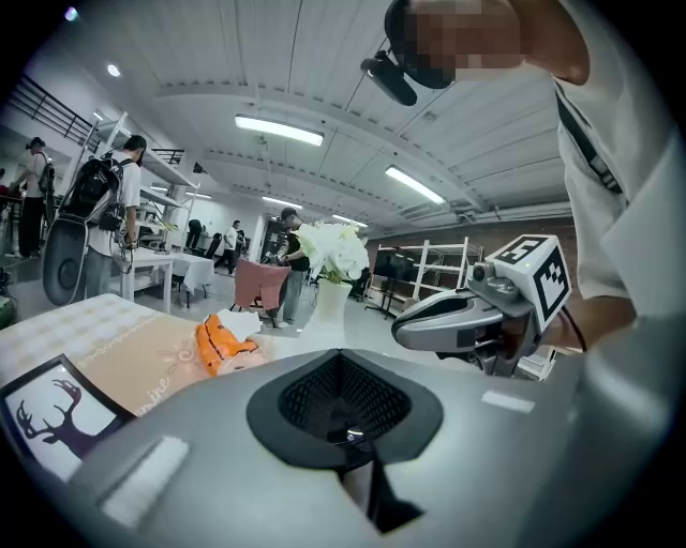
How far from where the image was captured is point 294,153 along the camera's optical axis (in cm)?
279.0

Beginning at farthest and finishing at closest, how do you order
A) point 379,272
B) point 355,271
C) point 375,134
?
point 379,272 → point 375,134 → point 355,271

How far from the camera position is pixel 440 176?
2137 millimetres

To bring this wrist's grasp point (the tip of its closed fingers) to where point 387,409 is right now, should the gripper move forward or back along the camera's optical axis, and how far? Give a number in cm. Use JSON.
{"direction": "back", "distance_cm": 5.0}

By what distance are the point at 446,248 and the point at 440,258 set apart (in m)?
0.656

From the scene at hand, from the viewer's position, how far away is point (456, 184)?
223.7 cm

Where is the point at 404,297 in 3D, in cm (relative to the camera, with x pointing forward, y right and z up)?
(435.9, 184.1, -73.5)

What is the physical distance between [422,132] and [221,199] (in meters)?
6.179

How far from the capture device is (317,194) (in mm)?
4542

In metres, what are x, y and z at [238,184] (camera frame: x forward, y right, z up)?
(4.503, -3.382, 2.907)

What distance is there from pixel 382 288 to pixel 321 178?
144.58 inches

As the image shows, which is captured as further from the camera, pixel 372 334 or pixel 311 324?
pixel 372 334

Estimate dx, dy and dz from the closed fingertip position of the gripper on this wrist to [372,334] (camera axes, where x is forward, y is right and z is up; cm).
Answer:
(276.8, 60.6, -113.9)

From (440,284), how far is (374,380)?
431.4 cm

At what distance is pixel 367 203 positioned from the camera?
444.0 cm

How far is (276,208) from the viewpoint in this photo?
17.406 ft

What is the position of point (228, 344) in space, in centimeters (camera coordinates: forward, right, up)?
(23.0, -18.9, -12.5)

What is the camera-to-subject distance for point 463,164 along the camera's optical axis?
189.1cm

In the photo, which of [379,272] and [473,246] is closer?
[473,246]

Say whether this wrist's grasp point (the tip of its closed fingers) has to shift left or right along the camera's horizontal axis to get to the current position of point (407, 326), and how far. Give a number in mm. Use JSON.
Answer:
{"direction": "right", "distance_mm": 56}

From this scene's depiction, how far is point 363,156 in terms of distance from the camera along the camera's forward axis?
255.1 cm

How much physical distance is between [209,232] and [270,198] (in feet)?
8.471

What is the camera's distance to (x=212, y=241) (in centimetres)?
305.3

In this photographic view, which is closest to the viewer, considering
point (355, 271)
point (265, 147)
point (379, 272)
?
point (355, 271)

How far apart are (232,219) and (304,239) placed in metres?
6.246

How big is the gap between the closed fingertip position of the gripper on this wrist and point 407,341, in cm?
6.3

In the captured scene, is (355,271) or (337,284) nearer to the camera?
(355,271)
